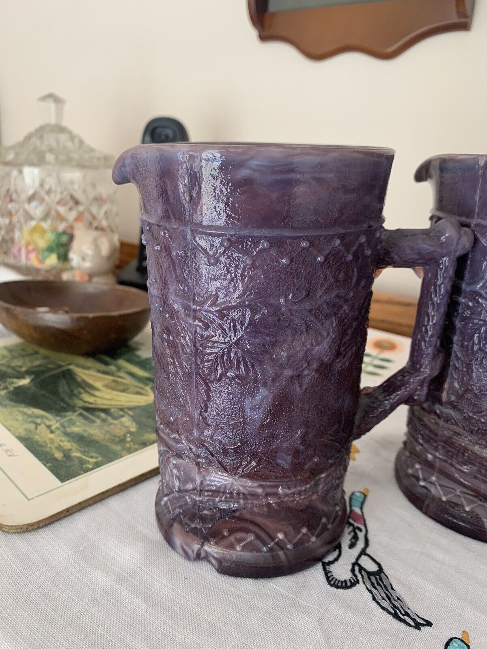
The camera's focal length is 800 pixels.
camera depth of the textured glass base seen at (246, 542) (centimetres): 39.5
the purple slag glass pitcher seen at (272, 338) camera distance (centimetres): 36.7
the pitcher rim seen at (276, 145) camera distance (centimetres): 37.3
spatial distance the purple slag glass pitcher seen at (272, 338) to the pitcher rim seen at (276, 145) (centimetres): 9.0
